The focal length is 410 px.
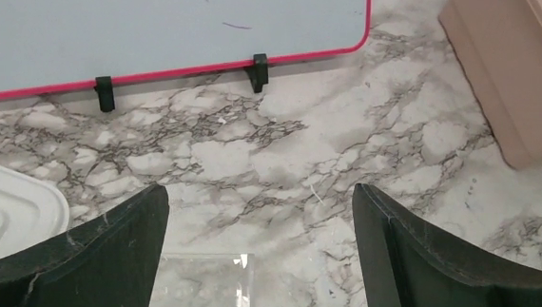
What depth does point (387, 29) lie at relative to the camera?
534mm

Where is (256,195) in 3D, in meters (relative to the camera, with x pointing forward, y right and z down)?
(0.397, -0.014, 0.040)

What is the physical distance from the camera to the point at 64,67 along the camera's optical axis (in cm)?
36.1

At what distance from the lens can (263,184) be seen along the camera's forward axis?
40.4cm

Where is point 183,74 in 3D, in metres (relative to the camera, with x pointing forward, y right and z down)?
(0.431, -0.091, -0.083)

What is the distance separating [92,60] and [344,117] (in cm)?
26.2

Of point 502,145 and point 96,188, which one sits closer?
point 96,188

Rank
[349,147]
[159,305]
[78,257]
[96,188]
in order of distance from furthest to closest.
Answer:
[349,147] → [96,188] → [159,305] → [78,257]

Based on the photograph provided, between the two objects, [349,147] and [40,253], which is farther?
[349,147]

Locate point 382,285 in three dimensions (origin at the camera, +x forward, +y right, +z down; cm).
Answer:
(11.1, 3.0, 3.5)

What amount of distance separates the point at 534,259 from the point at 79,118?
1.630 ft

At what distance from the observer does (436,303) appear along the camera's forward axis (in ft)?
0.25

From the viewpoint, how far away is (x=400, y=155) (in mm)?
458

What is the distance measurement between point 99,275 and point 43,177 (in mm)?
309

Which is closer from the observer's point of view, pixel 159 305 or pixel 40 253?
pixel 40 253

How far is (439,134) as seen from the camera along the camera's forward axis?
19.06 inches

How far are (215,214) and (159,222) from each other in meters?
0.24

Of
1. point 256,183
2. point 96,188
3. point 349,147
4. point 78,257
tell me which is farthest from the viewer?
point 349,147

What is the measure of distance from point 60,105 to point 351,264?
31.2 centimetres

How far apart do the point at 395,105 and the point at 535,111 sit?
148 millimetres

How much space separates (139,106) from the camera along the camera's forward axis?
40.4 cm

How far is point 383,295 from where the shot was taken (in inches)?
4.36

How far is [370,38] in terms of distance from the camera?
0.52 m
